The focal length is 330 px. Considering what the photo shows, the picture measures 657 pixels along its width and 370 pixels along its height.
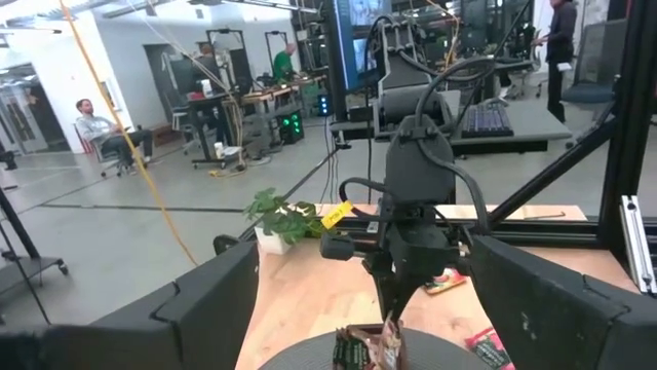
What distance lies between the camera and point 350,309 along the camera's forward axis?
1.795 feet

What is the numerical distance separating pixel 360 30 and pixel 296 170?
2870 millimetres

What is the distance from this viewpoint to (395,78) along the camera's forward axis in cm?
38.8

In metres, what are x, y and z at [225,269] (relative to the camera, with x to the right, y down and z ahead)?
(-0.026, 0.020, 0.081)

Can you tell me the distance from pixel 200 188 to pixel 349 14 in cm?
325.9

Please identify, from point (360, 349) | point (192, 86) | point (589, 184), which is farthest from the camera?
point (192, 86)

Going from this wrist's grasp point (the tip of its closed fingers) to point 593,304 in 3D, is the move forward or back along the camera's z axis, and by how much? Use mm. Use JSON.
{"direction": "back", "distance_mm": 49}

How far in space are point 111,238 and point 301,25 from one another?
3.96m

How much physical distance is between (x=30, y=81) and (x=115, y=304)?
4400mm

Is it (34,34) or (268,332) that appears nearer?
(268,332)

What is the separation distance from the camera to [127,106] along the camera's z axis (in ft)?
16.36

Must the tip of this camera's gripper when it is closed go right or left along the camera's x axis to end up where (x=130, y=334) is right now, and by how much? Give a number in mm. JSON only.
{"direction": "left", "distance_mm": 40}

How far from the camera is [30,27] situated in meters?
4.42

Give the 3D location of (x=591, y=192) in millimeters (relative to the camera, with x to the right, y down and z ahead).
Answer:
(1841, 28, 2325)

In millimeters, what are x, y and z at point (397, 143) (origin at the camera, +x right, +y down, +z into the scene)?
(58, -40, 291)

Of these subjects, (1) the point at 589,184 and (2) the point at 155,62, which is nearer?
(1) the point at 589,184

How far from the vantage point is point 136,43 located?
4855 mm

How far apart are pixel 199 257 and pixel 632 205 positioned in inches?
97.75

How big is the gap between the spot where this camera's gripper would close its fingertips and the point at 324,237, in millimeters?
254

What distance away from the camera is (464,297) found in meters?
0.53

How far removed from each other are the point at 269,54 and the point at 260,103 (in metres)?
0.78

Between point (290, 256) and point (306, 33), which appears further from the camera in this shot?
point (306, 33)

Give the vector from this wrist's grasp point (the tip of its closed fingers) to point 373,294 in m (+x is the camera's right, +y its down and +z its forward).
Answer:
(0.062, 0.164, 0.465)

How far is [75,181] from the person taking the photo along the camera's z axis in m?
4.75

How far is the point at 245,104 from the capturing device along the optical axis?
189.66 inches

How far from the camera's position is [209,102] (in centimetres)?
444.2

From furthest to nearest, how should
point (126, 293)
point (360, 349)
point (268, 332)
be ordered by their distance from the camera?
point (126, 293) → point (268, 332) → point (360, 349)
